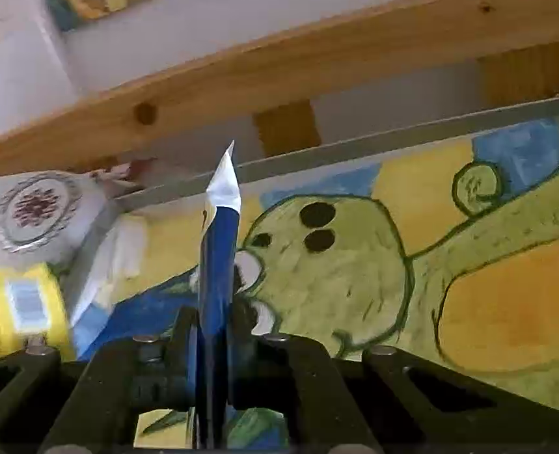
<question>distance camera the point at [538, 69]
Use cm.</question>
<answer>33.0</answer>
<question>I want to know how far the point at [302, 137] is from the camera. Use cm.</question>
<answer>39.0</answer>
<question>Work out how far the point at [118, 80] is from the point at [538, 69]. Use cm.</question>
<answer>37.9</answer>
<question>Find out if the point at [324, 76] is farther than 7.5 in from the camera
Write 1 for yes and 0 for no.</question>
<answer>1</answer>
